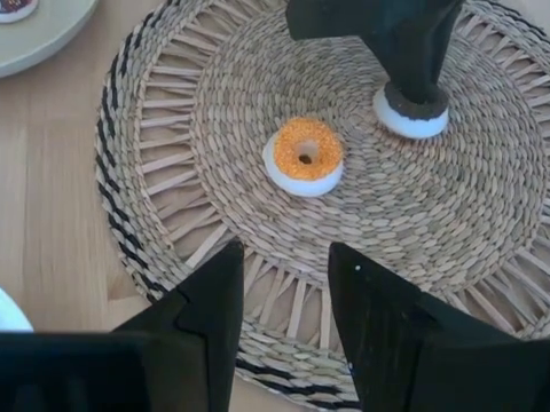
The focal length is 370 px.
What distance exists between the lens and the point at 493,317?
0.210 m

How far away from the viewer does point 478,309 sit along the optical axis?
0.212 meters

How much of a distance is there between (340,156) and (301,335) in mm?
106

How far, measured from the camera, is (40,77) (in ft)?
0.831

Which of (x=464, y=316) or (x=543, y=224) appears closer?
(x=464, y=316)

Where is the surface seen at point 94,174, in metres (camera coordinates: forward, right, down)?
(0.227, -0.114, -0.020)

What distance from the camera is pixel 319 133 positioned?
0.751ft

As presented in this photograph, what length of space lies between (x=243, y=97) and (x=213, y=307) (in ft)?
0.705

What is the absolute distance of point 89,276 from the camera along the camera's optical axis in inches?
7.91

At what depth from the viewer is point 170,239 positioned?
213 mm

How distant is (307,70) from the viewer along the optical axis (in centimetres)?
27.8

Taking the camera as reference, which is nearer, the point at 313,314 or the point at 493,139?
the point at 313,314

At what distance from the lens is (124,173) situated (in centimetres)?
22.8

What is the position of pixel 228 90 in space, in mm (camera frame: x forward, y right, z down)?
(263, -33, -82)

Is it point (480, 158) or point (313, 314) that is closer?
point (313, 314)

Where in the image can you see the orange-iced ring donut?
[305,155]

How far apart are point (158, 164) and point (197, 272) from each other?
164 millimetres

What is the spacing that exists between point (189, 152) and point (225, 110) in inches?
1.64
